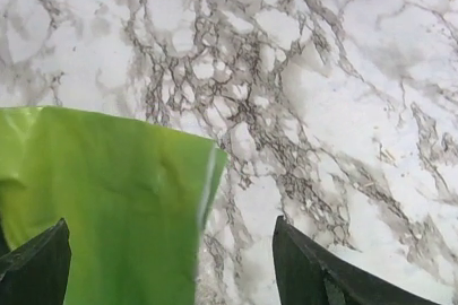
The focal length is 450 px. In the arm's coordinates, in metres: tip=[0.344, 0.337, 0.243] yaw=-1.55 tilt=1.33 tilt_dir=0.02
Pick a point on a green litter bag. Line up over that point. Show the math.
Green litter bag: pixel (131, 185)
Where the gripper would land: (170, 239)
Offset right in the image ≈ -0.015 m
Offset up in the image ≈ 0.021 m
Image right, in the arm's axes = (cos(yaw), sin(yaw)) = (cos(-1.55), sin(-1.55)) = (0.021, -1.000)
Image up, in the arm's axes = (-sin(yaw), cos(yaw)) = (1.000, 0.021)
Move = offset right * image right + offset up * image up = -0.015 * (0.021, -1.000) + 0.021 * (1.000, 0.021) = (0.021, 0.015) m
Goal = tip + move = (0.344, 0.337) + (0.021, 0.015) = (0.365, 0.352) m
Length of the move = sqrt(0.021^2 + 0.015^2) = 0.026 m
Lined up already (within 0.02 m)? 0.026 >= 0.02, so no
